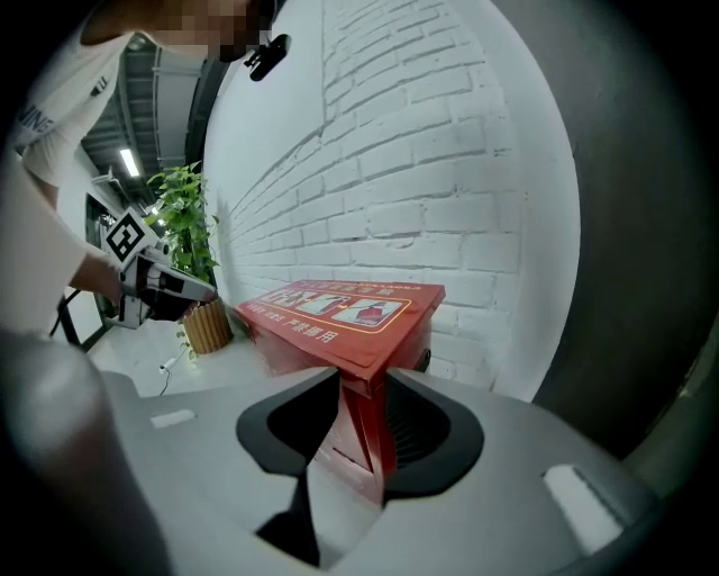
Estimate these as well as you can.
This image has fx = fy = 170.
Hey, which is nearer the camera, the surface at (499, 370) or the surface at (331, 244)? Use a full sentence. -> Of the surface at (331, 244) and the surface at (499, 370), the one nearer the lens is the surface at (499, 370).
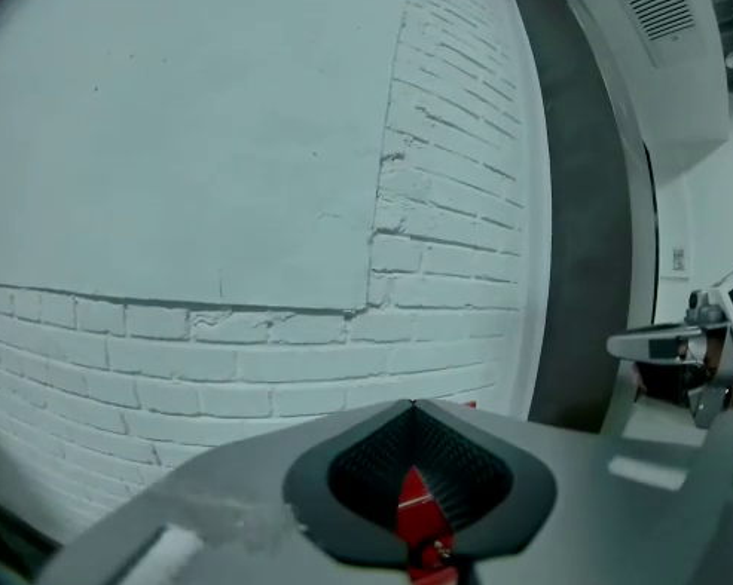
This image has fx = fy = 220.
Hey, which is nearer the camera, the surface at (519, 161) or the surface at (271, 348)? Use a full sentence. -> Of the surface at (271, 348) and the surface at (519, 161), the one nearer the lens is the surface at (271, 348).
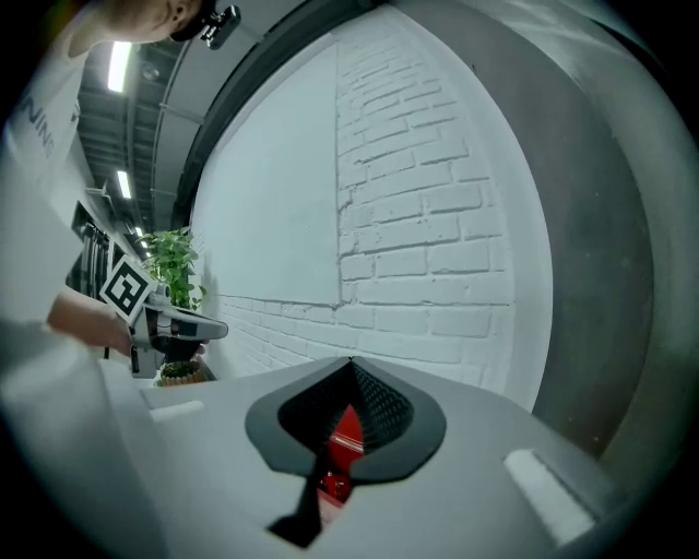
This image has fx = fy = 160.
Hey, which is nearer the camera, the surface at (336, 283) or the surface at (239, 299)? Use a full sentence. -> Of the surface at (239, 299) and the surface at (336, 283), the one nearer the lens is the surface at (336, 283).
